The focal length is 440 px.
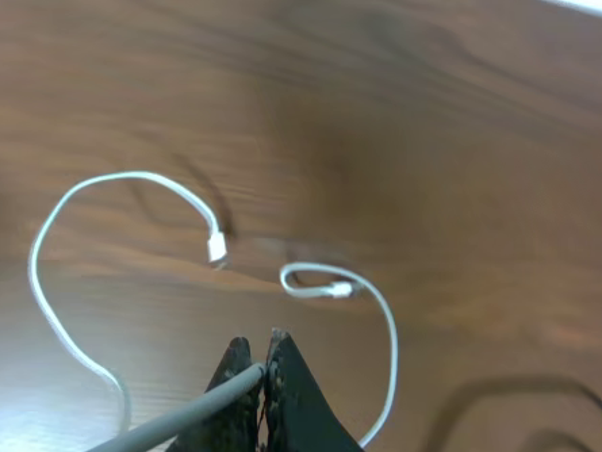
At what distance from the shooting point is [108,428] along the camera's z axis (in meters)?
0.318

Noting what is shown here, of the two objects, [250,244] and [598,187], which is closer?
[250,244]

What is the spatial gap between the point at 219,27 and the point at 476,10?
0.869 ft

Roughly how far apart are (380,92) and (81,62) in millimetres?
268

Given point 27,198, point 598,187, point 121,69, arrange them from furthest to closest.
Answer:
point 598,187
point 121,69
point 27,198

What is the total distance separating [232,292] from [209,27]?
235mm

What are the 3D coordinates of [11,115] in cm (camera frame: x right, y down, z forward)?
(-23.3, -8.9, 32.6)

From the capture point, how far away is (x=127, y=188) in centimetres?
34.4

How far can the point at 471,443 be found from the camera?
398 millimetres

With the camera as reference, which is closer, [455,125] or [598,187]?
[455,125]

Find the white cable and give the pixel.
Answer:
(35,271)

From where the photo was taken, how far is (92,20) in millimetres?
354

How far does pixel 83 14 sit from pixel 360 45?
0.251 m

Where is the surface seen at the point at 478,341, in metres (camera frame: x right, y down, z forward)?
(0.156, 0.103, 0.412)

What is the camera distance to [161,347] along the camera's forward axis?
33.6 centimetres

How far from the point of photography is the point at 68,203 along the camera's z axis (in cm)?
33.0

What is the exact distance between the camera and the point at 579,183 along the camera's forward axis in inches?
18.37

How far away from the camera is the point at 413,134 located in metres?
0.423
